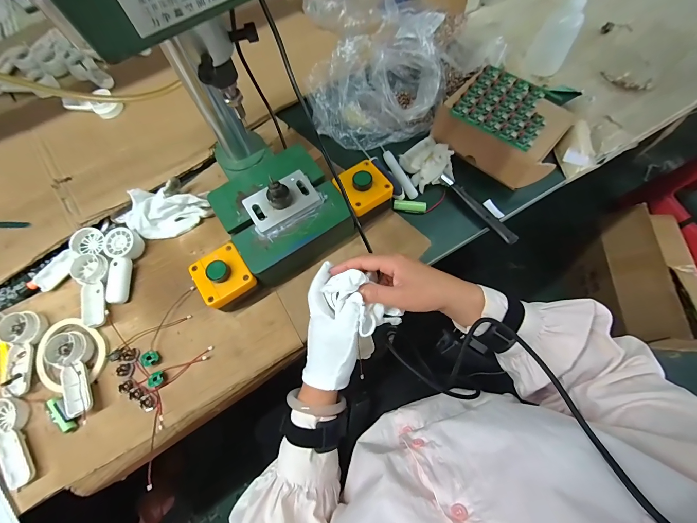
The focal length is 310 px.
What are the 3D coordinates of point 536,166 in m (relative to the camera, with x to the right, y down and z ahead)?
(0.264, -0.134, 0.437)

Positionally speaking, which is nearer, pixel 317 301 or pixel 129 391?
pixel 317 301

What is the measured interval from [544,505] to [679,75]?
740 mm

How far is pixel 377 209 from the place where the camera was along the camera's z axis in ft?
1.631

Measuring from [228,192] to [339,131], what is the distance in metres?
0.208

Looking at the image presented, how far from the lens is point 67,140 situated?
57.3 centimetres

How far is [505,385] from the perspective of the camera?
1.391 ft

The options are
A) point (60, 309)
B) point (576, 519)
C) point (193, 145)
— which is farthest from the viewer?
point (193, 145)

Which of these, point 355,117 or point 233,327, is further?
point 355,117

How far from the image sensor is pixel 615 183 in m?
1.417

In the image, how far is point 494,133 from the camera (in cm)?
44.6

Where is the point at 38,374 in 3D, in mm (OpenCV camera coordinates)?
(-421, 153, 424)

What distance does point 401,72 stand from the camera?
53.6cm

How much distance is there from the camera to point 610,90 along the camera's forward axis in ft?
1.805

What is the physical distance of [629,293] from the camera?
35.00 inches

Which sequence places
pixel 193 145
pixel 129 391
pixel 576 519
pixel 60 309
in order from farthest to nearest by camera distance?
pixel 193 145 > pixel 60 309 > pixel 129 391 > pixel 576 519

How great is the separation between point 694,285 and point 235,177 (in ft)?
4.132

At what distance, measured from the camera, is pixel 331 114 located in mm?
508

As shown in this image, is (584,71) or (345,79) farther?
(584,71)

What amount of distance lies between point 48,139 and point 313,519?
29.97 inches

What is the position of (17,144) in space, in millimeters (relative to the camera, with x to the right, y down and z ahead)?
(-614, -217, 578)

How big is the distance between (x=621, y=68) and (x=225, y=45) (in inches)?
27.05

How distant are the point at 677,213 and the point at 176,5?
4.919 feet
